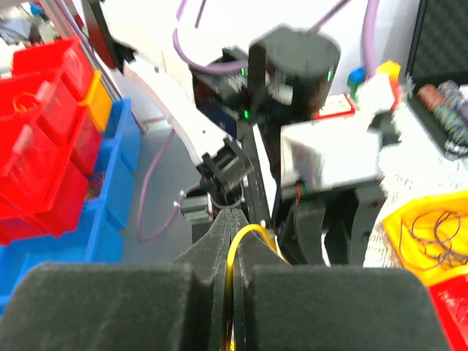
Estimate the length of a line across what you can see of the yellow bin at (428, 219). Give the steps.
Real size: about 11.7 cm
Edges: (421, 197), (452, 275)
Size in the image = sqrt((452 - 421)^2 + (275 - 197)^2) = 84 px
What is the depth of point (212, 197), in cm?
54.5
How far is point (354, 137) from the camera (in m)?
0.152
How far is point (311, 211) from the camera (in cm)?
20.1
